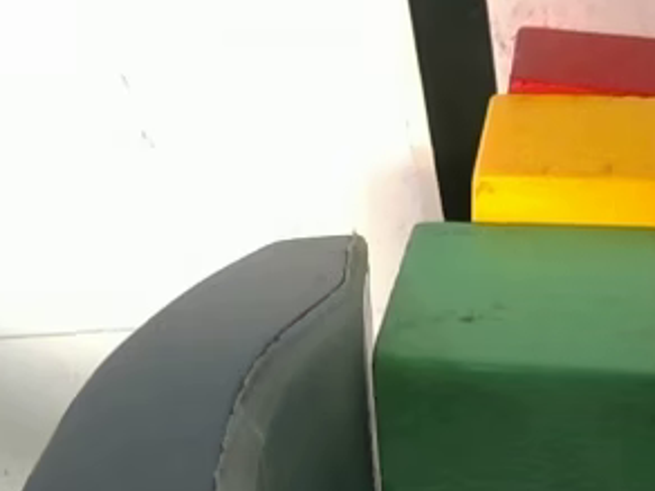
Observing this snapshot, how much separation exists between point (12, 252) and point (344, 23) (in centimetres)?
12.9

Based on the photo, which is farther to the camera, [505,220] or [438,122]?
[438,122]

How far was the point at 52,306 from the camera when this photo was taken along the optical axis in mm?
281

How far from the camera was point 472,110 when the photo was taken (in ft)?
0.725

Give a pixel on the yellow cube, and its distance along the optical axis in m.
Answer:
[597, 169], 0.139 m

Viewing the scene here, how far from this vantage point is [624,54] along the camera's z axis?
0.192 meters

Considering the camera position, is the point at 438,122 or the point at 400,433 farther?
the point at 438,122

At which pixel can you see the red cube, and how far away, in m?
(613, 61), 0.187 m

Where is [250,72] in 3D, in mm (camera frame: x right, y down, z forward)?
(-20, -44, 229)

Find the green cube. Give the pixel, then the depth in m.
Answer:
(532,395), 0.111 m

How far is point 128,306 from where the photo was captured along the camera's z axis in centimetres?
27.4

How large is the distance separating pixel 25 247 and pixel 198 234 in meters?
0.058

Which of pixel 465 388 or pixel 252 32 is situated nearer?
pixel 465 388

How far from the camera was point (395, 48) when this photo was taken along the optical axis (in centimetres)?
21.8

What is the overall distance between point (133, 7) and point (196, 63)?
0.020m

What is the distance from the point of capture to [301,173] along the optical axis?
240 mm

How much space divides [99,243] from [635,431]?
0.191m

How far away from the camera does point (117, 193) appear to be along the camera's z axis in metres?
0.256

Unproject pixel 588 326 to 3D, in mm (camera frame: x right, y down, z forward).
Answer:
(35, 11, 116)

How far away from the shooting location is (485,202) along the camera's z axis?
5.55 inches
